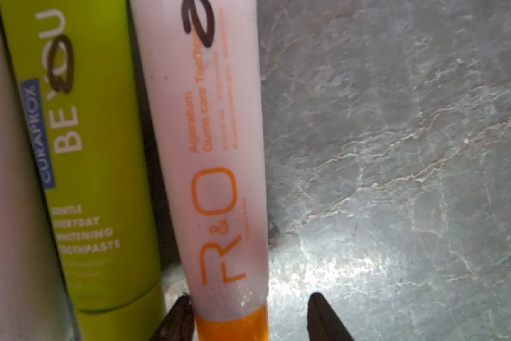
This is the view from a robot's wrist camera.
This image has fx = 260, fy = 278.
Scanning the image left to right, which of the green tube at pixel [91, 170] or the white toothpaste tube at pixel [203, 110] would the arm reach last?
The white toothpaste tube

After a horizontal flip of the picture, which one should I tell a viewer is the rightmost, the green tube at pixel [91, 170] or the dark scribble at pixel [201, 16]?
The green tube

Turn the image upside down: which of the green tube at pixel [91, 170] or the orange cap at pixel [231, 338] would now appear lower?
The green tube

